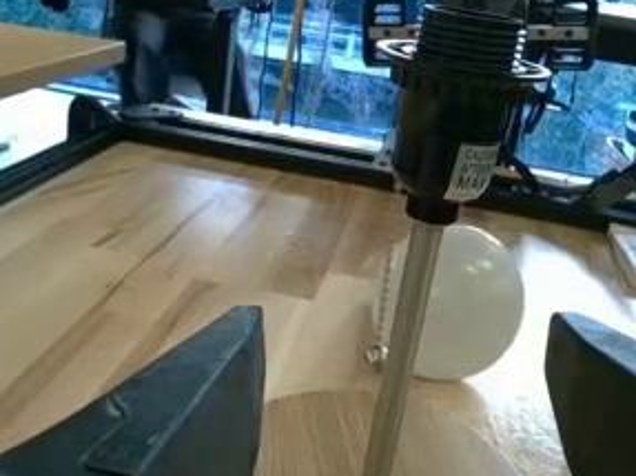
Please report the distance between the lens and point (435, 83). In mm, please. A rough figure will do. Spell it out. two hundred thirty millimetres
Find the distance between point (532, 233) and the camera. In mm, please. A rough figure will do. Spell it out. six hundred seventy-nine millimetres
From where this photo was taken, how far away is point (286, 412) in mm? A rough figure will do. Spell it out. three hundred forty-six millimetres
